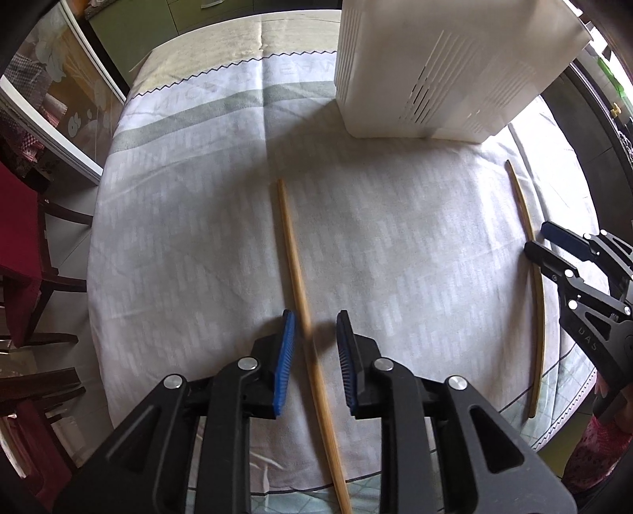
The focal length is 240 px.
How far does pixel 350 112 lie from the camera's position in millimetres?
129

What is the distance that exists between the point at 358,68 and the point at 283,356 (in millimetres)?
136

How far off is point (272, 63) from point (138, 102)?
0.445 feet

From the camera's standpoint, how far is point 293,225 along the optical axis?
0.138 meters

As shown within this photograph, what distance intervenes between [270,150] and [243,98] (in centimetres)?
6.2

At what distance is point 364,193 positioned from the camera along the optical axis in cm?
14.4

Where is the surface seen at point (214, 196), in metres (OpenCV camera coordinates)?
(-0.062, -0.039, 0.139)

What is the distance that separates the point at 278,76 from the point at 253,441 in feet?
0.877

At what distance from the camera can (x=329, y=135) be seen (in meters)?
0.151

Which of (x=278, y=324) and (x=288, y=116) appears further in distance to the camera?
(x=288, y=116)

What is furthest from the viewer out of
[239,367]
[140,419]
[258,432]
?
[258,432]

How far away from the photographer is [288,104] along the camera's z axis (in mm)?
155

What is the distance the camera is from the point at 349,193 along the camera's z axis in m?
0.143

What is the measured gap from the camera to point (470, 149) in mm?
157

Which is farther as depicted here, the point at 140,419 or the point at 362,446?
the point at 362,446

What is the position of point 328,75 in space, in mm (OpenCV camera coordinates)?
(12, -156, 164)

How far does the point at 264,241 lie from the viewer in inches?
5.35
